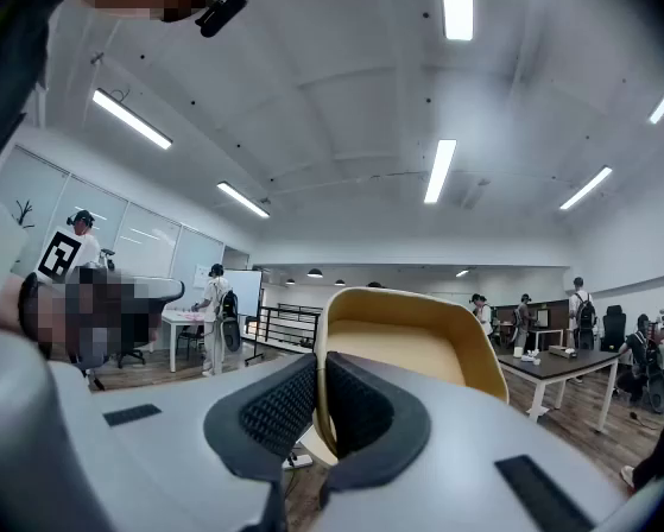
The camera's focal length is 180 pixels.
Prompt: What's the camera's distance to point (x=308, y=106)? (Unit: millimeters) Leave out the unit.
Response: 2068

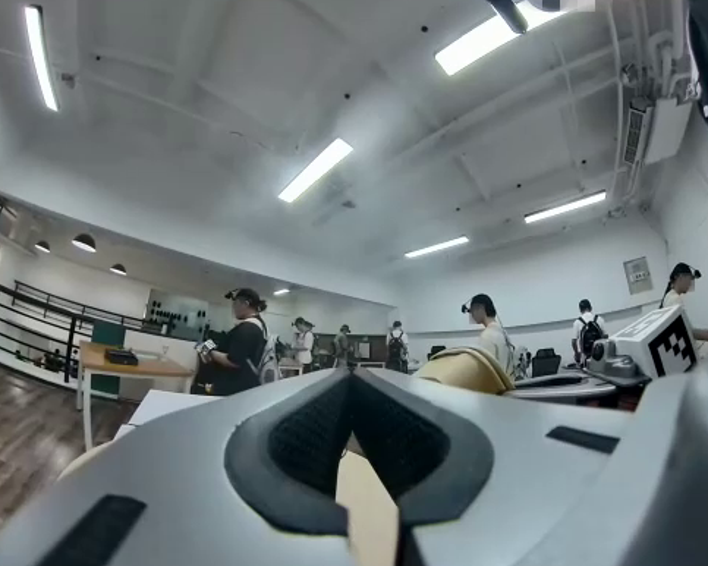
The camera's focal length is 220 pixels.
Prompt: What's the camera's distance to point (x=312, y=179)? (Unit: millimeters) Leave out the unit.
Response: 2176

